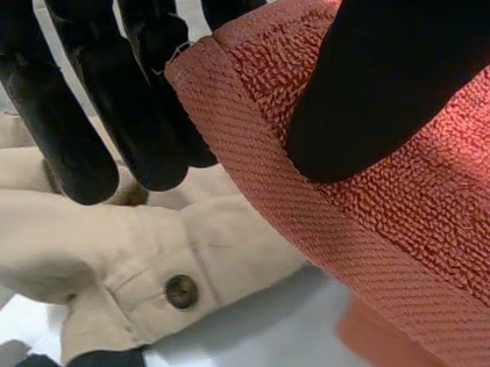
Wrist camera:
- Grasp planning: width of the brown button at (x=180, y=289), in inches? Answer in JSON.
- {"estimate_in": 0.7}
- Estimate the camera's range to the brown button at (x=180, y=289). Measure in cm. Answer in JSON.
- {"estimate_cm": 23.8}
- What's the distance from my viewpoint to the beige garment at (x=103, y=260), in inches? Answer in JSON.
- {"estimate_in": 10.3}
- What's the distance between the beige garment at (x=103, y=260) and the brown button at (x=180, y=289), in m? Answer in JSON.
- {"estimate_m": 0.054}
